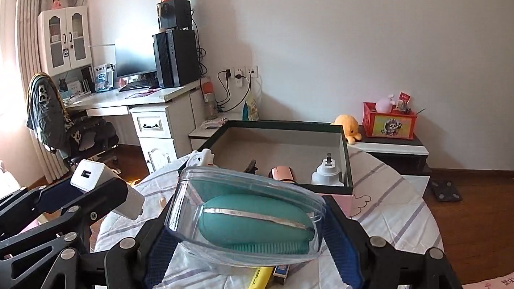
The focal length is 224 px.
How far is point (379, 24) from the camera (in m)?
1.10
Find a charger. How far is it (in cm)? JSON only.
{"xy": [88, 178], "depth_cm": 11.8}
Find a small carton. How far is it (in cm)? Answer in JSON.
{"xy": [282, 270], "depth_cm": 21.6}
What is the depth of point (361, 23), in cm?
113.5
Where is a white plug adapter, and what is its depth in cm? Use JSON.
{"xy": [327, 174], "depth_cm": 32.5}
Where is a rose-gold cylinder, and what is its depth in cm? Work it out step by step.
Pixel: (282, 173)
Endpoints: (271, 171), (293, 175)
Apparent size = sqrt((293 - 271)**2 + (175 - 171)**2) = 22 px
True size ~ 3.6 cm
Distance = focal length * true size / apparent size = 224 * 3.6 / 22 = 36.7 cm
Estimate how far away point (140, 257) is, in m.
0.06
